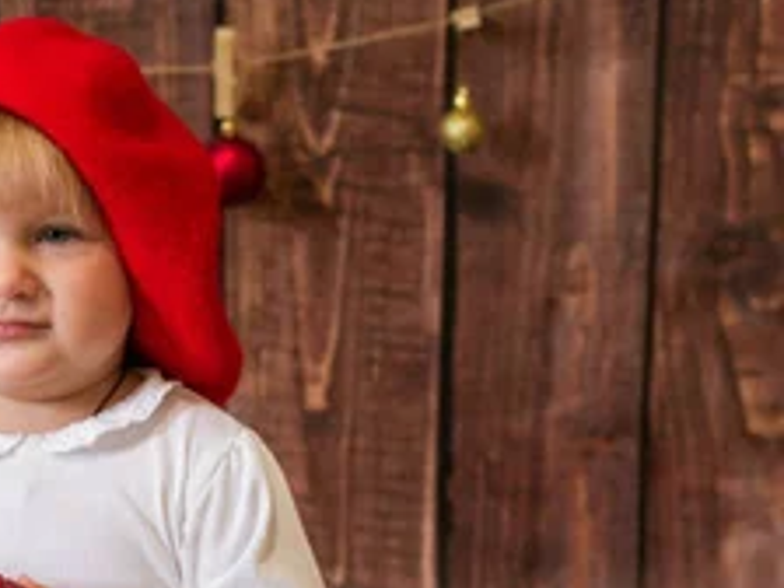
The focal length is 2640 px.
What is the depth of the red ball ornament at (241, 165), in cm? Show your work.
Edge pixels: (235, 132), (235, 207)
Real span ≈ 5.9 cm
Span in the image = 207 − 132 = 75 px
Distance from the camera = focal length × real span ÷ span in the image = 2640 × 5.9 ÷ 75 = 207.7 cm
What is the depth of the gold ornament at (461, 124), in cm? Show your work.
Edge pixels: (461, 85), (461, 156)
Real span ≈ 5.6 cm
Span in the image = 156 − 85 = 71 px
Distance from the camera = focal length × real span ÷ span in the image = 2640 × 5.6 ÷ 71 = 208.2 cm
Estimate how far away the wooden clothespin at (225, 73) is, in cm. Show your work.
Edge pixels: (225, 25), (227, 135)
Real span ≈ 8.7 cm
Span in the image = √((227 − 225)² + (135 − 25)²) = 110 px
Distance from the camera = focal length × real span ÷ span in the image = 2640 × 8.7 ÷ 110 = 208.8 cm
